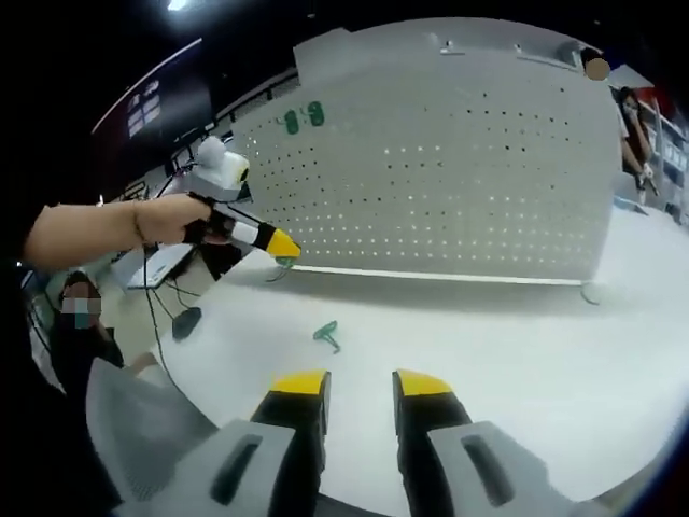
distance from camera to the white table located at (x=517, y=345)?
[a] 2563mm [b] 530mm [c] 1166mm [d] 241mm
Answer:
d
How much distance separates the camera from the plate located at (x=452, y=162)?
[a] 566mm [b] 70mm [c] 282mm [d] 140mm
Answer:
c
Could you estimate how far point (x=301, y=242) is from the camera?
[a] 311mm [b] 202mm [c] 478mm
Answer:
c
